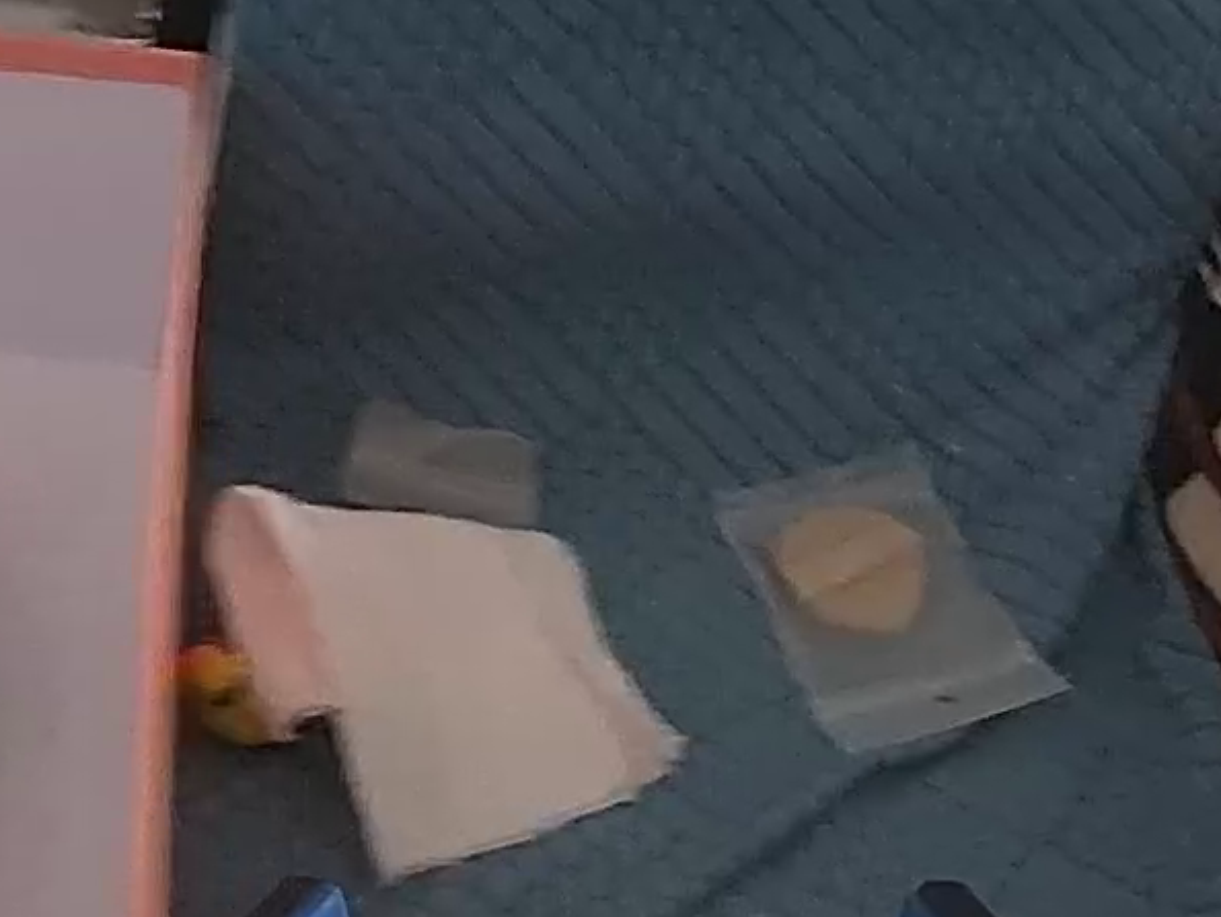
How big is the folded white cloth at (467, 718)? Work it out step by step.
Physical size ≈ 10.8 cm
Opposite edges: (346, 508), (536, 838)
Size in pixels = √((536 - 346)² + (838 - 508)²) = 381 px
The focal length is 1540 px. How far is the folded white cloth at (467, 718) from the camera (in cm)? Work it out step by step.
Distance from the camera = focal length · physical size / size in pixels = 1540 · 10.8 / 381 = 43.7 cm
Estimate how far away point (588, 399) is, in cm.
52.0
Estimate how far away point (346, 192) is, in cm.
46.5
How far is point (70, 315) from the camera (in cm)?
47.9
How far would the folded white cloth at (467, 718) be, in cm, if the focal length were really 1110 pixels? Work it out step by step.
Distance from the camera = focal length · physical size / size in pixels = 1110 · 10.8 / 381 = 31.5 cm
